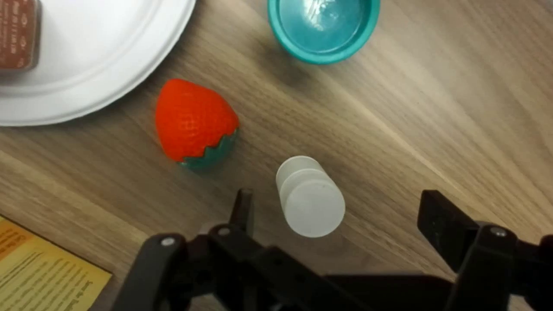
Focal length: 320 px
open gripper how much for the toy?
4.5 cm
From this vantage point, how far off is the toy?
16.3 cm
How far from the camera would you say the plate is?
18.5 cm
